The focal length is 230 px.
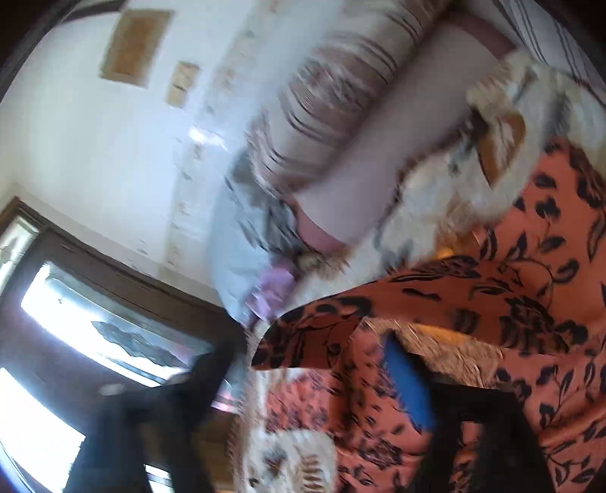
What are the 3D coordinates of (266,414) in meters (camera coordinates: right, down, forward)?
(-0.106, 0.469, 0.532)

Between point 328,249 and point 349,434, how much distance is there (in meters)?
0.46

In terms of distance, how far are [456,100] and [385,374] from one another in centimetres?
52.1

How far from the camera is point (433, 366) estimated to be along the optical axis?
23.9cm

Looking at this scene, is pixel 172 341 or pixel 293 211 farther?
pixel 172 341

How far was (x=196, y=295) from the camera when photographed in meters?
1.25

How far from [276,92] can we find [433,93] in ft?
1.58

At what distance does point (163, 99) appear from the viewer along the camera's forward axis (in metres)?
0.62

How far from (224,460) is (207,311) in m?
0.84

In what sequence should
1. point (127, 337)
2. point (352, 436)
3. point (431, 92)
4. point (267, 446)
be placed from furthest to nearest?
point (127, 337) > point (267, 446) > point (431, 92) > point (352, 436)

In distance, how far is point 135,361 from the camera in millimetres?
837

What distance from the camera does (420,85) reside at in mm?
343

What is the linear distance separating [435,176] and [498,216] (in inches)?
7.00

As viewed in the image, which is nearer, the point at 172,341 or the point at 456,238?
the point at 456,238

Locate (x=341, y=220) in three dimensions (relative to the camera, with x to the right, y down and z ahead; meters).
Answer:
(0.096, -0.066, 0.572)

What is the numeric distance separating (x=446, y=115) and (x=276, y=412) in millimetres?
788

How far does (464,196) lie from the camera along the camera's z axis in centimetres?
31.3

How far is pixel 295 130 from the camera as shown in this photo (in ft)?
1.28

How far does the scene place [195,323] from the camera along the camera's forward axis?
1.16 m

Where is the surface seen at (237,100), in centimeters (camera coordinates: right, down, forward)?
(-21.6, -49.0, 64.6)

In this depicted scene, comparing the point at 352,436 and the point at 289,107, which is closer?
the point at 352,436

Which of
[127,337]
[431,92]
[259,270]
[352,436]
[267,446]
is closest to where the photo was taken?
[352,436]

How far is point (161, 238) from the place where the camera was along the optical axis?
1.08 meters
